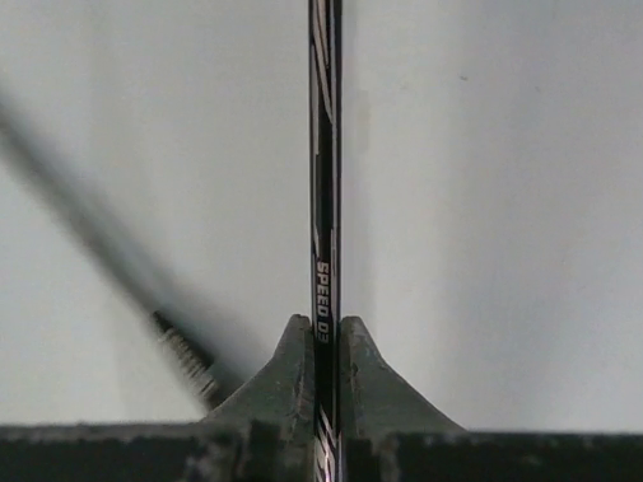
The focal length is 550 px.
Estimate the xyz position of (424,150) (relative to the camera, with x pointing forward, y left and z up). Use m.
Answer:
(0.242, -0.045, 0.039)

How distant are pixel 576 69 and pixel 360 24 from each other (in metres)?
0.098

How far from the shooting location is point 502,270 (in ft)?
0.845

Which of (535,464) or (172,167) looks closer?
(535,464)

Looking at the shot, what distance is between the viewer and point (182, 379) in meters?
0.252

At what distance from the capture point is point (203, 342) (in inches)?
9.81

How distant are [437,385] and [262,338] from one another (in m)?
0.089

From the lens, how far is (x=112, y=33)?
0.720 ft

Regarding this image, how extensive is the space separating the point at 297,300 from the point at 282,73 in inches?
3.90

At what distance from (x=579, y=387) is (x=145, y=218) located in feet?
0.748

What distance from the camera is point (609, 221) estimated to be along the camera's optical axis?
0.847ft

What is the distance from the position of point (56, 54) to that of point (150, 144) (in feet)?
0.160

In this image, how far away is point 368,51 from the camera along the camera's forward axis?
9.09 inches

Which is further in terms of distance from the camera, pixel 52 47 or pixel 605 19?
pixel 605 19

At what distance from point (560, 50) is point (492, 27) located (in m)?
0.033

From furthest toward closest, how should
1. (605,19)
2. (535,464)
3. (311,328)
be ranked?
(605,19) > (311,328) > (535,464)

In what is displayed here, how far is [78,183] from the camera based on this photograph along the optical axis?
229 millimetres

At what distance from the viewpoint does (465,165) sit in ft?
0.804

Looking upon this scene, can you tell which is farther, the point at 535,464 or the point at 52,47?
the point at 52,47

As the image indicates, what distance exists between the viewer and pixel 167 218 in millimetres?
236

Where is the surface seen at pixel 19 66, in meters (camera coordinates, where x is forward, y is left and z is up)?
(0.218, 0.119, 0.068)

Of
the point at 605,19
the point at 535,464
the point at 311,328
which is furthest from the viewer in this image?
the point at 605,19

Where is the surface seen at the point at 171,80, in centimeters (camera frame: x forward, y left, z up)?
(22.5, 6.1, 6.5)
